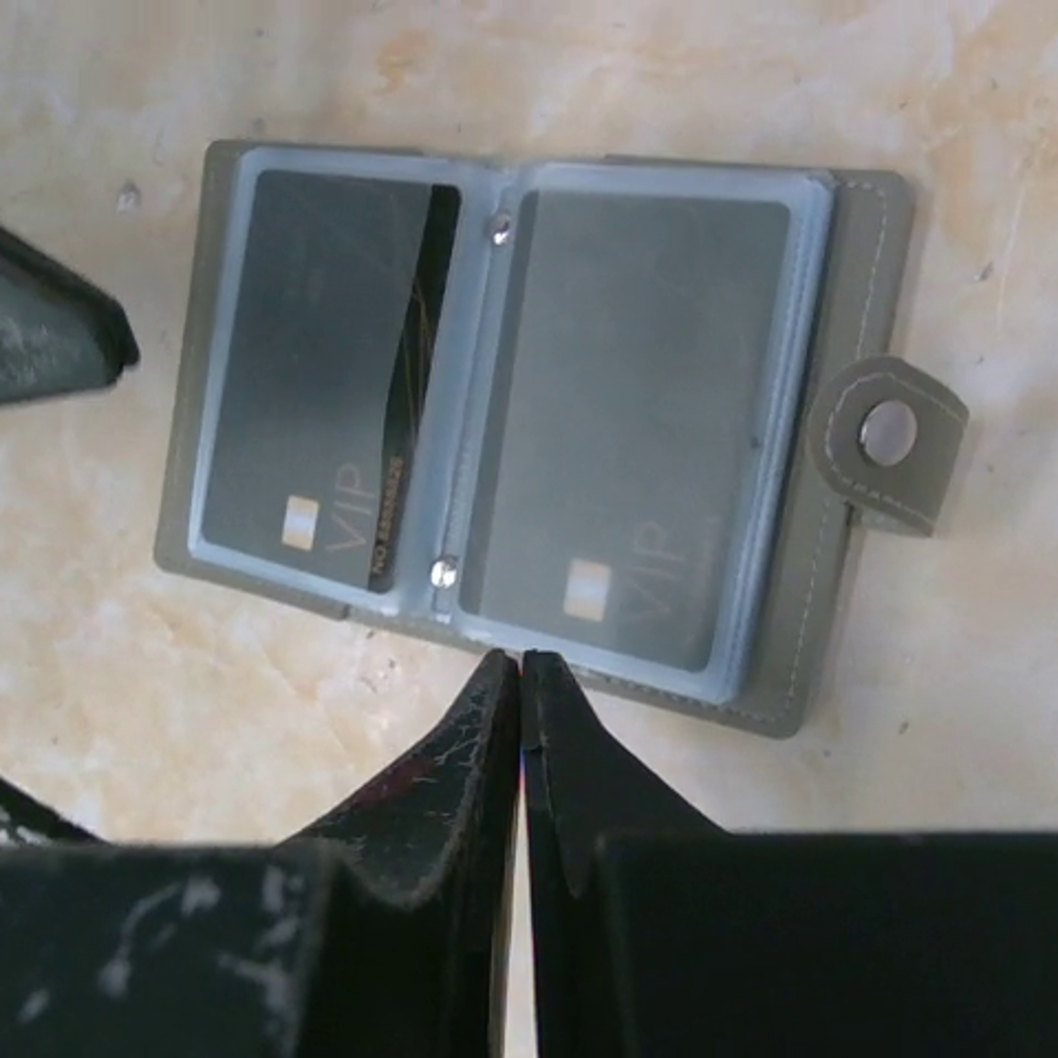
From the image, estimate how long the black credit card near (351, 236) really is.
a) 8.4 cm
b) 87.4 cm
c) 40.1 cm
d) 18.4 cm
a

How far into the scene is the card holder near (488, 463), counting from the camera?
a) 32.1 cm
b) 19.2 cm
b

